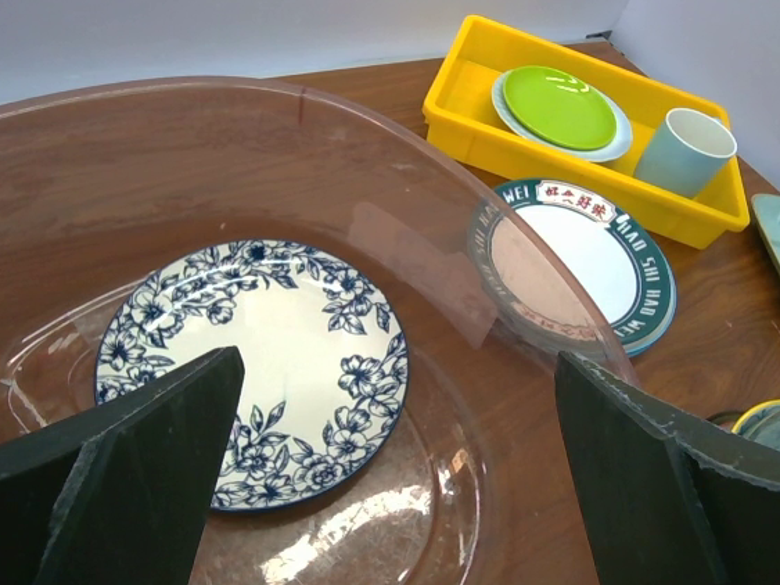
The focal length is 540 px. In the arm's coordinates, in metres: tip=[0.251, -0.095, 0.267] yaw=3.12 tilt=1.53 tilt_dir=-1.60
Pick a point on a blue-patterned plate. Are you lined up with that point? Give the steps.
Blue-patterned plate: pixel (313, 327)
Going straight down, the gripper lands at: (327, 562)
Gap right in the picture ≈ -0.030 m
Gap up in the picture ≈ 0.165 m
Picture right, in the arm's axes = (cos(yaw), sin(yaw)) = (cos(3.12), sin(3.12)) = (-1.000, 0.022)
Picture up, in the arm's axes = (-sin(yaw), cos(yaw)) = (-0.022, -1.000)
Move = gap right · picture right + gap up · picture up = -0.030 · (-1.000, 0.022) + 0.165 · (-0.022, -1.000) = (0.026, -0.166) m
New position = tip + move = (0.251, -0.095) + (0.026, -0.166) = (0.277, -0.261) m
Distance to move = √(0.026² + (-0.166)²) = 0.168 m
Lined up (within 0.02 m)? 0.168 ≥ 0.02, so no
